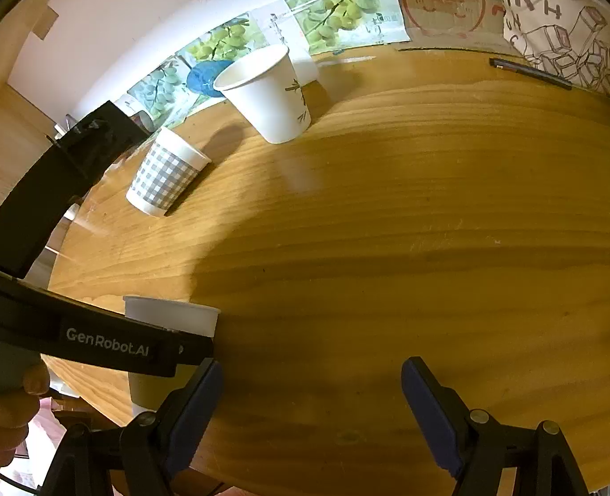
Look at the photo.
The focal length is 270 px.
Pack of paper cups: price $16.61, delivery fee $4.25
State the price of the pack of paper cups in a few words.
$16.61
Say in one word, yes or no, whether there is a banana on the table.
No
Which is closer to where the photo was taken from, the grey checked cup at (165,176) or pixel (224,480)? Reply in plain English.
I'd say pixel (224,480).
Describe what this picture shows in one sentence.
A gripper and a black device labelled GenRobot.AI are seen over a wooden table with several paper cups and a pen on it.
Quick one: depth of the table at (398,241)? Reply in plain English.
Approximately 17.3 cm.
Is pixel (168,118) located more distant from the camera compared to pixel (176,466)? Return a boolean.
true
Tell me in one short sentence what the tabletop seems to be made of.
The tabletop seems to be made of wood.
